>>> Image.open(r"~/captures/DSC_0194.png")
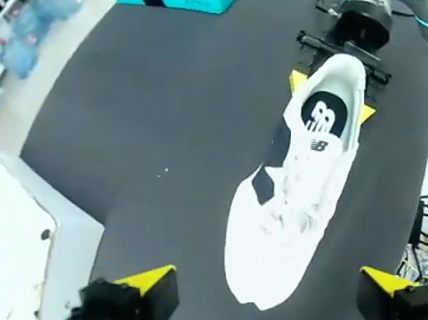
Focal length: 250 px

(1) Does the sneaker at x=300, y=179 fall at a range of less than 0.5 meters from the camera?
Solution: Yes
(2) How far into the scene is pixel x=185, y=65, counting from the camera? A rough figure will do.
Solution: About 0.38 meters
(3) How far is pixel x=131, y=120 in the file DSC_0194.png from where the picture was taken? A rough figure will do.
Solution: About 0.37 meters
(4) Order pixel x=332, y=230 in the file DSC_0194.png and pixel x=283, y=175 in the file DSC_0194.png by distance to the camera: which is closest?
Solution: Pixel x=283, y=175 in the file DSC_0194.png
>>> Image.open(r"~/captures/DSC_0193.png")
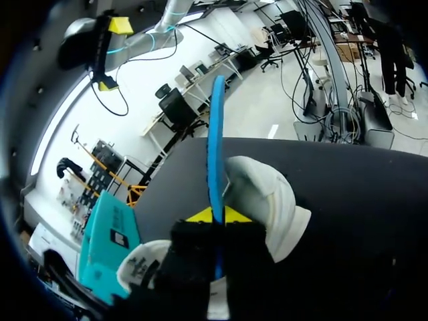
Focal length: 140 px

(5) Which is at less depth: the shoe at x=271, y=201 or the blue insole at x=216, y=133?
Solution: The blue insole
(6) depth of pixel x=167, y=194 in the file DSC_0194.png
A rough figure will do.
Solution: About 0.33 meters
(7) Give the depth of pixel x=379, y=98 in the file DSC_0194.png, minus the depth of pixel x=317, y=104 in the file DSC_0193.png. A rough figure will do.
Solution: -0.47 meters
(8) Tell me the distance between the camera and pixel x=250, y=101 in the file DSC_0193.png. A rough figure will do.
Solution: About 2.33 meters
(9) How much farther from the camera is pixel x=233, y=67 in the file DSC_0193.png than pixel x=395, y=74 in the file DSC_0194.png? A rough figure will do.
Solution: 3.07 meters
